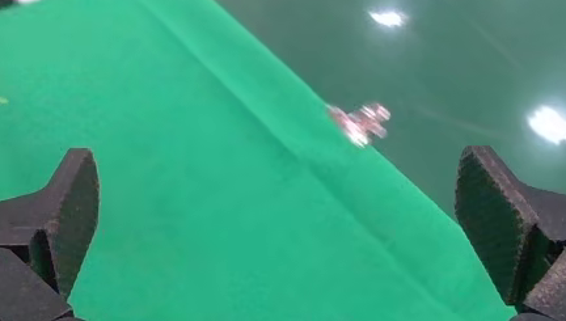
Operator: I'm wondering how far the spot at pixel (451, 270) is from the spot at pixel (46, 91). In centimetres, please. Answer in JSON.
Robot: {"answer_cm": 63.5}
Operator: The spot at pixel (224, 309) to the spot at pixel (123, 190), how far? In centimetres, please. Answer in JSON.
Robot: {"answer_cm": 21.8}
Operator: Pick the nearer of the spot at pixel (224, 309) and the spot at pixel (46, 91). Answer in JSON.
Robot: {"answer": "spot at pixel (224, 309)"}
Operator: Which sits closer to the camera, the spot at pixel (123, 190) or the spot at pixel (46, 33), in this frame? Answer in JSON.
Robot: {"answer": "spot at pixel (123, 190)"}
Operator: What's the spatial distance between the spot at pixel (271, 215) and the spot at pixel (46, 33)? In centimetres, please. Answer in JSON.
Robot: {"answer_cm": 58.2}
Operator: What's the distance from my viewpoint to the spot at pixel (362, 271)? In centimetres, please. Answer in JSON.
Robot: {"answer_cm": 59.6}
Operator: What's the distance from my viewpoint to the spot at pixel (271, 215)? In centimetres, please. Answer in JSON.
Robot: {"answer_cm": 66.1}
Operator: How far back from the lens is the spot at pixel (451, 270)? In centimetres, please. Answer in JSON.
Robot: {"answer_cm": 58.4}
